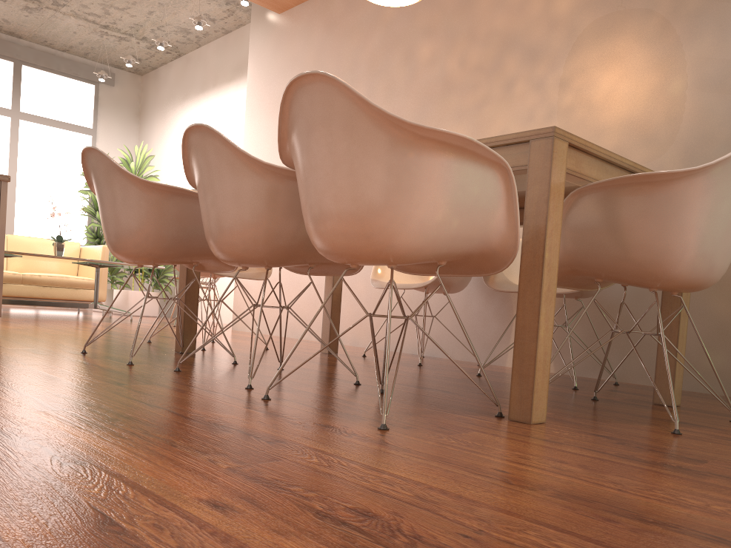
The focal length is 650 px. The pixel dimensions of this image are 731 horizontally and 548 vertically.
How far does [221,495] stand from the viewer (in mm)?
919

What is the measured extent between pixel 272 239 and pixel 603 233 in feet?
3.45

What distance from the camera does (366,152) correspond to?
164 cm

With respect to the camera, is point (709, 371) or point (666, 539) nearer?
point (666, 539)

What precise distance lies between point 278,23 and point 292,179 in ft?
13.8

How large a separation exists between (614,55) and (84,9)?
6.24 meters

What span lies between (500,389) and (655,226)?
97 cm

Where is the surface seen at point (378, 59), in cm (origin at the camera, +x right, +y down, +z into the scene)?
(9, -155, 492)

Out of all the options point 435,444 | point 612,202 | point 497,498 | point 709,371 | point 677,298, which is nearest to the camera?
point 497,498

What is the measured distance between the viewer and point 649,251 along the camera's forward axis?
192 centimetres

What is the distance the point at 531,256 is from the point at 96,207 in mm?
7615

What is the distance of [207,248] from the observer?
2.81 meters

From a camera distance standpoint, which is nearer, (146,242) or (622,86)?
(146,242)

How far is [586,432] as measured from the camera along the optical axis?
67.0 inches

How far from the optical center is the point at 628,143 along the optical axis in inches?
136

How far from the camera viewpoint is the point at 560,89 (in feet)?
12.4

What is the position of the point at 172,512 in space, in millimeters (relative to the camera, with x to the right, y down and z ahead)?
(-254, 313, 833)

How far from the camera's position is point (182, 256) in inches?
109

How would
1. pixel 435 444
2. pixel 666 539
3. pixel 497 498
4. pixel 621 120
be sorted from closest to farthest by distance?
pixel 666 539 < pixel 497 498 < pixel 435 444 < pixel 621 120

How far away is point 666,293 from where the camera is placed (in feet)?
8.12

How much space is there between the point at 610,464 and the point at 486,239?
2.36 ft

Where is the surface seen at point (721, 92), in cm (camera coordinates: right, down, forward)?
(166, -84, 316)
